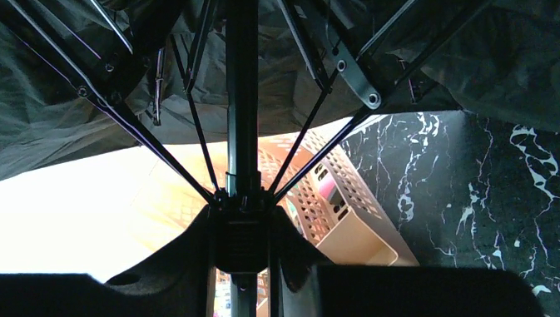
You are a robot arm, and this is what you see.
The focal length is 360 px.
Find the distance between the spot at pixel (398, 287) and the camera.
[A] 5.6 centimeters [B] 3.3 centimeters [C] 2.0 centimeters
[B]
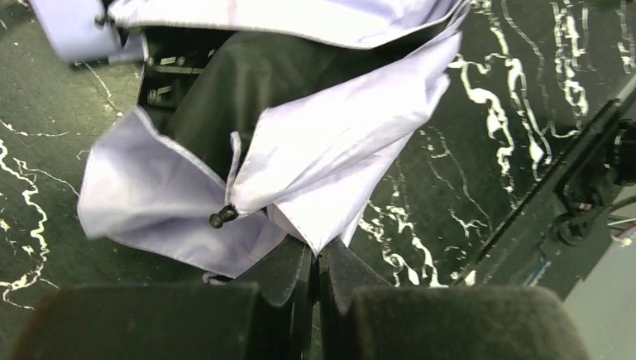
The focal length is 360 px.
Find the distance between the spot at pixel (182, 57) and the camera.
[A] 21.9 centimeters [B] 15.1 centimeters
[B]
